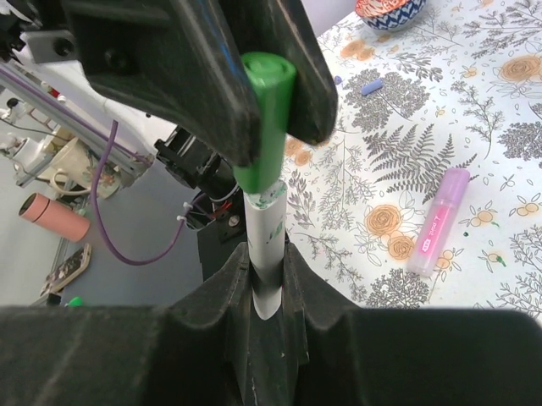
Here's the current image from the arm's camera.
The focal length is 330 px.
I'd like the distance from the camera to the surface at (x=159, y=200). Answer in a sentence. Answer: Measured from the camera, the surface at (x=159, y=200) is 686 mm away.
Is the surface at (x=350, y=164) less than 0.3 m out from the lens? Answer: No
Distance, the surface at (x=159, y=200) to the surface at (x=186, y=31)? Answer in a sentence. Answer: From the surface at (x=159, y=200) to the surface at (x=186, y=31) it is 658 mm.
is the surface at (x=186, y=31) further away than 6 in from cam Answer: No
